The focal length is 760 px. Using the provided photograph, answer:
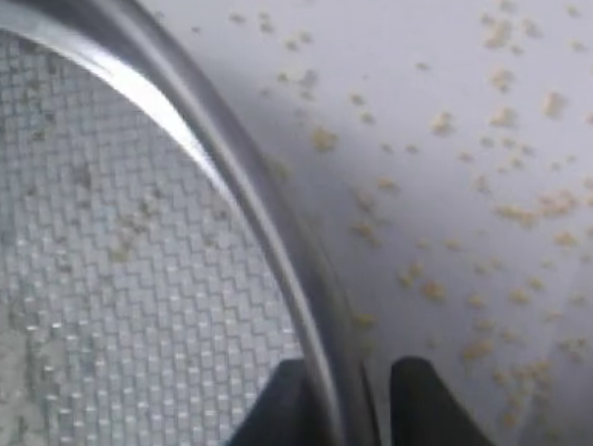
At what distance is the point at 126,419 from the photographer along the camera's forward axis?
0.456ft

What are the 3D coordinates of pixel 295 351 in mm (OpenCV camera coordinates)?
(0, 23, 135)

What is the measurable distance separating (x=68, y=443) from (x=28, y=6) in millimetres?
79

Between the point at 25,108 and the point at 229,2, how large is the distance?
0.043 metres

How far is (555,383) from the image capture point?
129 millimetres

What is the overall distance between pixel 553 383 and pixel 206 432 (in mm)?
62

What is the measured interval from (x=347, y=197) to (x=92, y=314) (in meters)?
0.052

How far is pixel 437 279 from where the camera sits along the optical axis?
0.437ft

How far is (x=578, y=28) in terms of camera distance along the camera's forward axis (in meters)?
0.131

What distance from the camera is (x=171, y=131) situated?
5.53 inches

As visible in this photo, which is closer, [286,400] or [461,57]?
[286,400]

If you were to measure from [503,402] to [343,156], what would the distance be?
5.2 cm

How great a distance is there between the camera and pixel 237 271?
13.8 cm

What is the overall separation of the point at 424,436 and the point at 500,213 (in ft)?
0.177

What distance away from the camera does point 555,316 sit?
129 mm

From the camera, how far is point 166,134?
0.141 metres

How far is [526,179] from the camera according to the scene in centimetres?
13.1

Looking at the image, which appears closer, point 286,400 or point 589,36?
point 286,400

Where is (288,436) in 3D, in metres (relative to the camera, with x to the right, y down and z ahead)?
(-0.001, 0.027, 0.097)

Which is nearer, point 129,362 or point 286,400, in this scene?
point 286,400

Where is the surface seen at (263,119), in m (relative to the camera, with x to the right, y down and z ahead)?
(-0.006, -0.019, 0.140)
